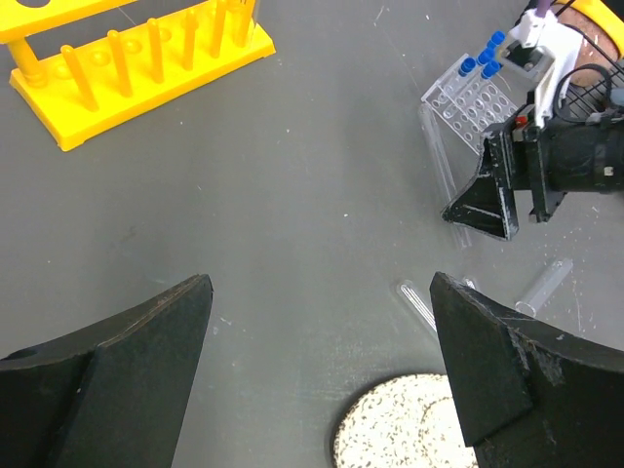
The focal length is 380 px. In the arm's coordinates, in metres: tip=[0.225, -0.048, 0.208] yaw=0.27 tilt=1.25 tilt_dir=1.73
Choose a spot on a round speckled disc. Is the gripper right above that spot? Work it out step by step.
Round speckled disc: pixel (404, 424)
Going straight down, the gripper lands at: (249, 333)
Offset right in the image: about 0.142 m
Offset up in the image: about -0.075 m
Image right, in the arm's axes = (cos(yaw), sin(yaw)) = (cos(0.27), sin(0.27)) = (0.964, 0.267)
Image up, in the arm's axes = (-sin(yaw), cos(yaw)) = (-0.267, 0.964)
Move = offset right * image right + offset up * image up = 0.142 * (0.964, 0.267) + (-0.075) * (-0.267, 0.964) = (0.157, -0.034) m
Target = tip + move = (0.225, -0.048) + (0.157, -0.034) = (0.382, -0.082) m
Length of the move = sqrt(0.157^2 + (-0.034)^2) = 0.161 m
Lined up (within 0.02 m)? 0.161 >= 0.02, so no
